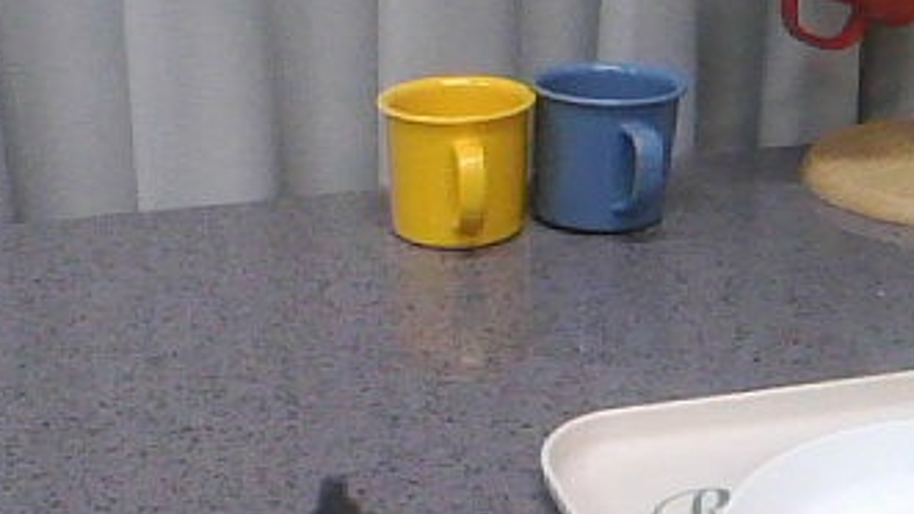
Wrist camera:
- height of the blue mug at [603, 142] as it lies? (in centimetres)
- It's 6.8 cm tall.
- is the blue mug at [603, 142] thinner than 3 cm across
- no
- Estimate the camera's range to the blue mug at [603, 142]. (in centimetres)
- Somewhere near 64.4 cm.
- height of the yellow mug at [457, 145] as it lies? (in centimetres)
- It's 6.7 cm tall.
